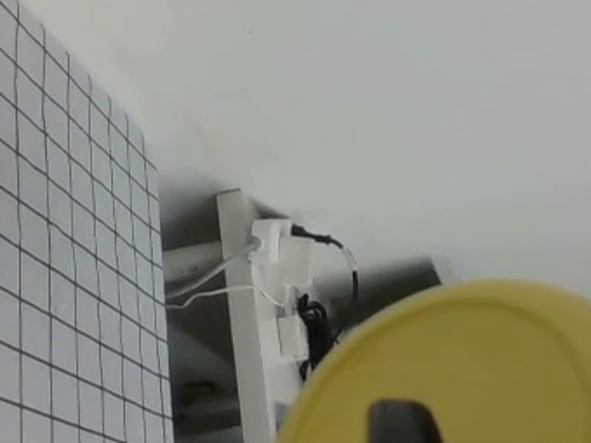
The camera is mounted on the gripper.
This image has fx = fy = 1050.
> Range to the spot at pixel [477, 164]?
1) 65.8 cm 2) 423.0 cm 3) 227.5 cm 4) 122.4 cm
4
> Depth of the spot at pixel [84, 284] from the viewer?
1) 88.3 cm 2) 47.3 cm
1
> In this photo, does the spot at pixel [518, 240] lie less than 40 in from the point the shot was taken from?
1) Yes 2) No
2
